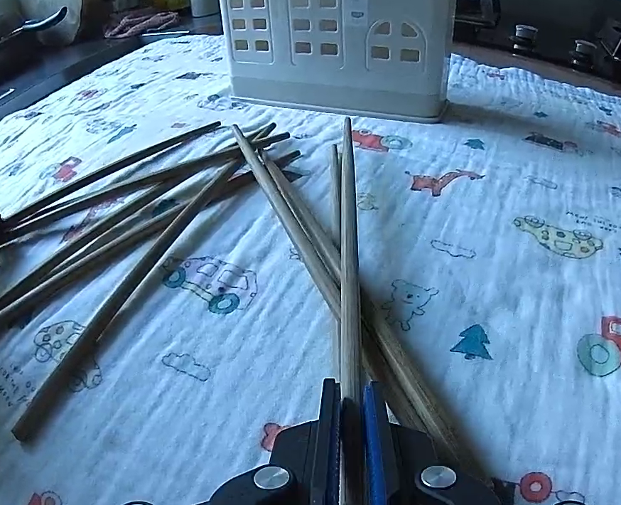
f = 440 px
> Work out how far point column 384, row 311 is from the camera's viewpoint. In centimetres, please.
17.7
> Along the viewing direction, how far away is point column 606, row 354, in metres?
0.149
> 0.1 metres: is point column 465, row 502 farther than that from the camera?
No
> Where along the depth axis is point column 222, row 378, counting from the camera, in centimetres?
15.7
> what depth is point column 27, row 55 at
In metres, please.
0.809
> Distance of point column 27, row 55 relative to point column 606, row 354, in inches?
45.8
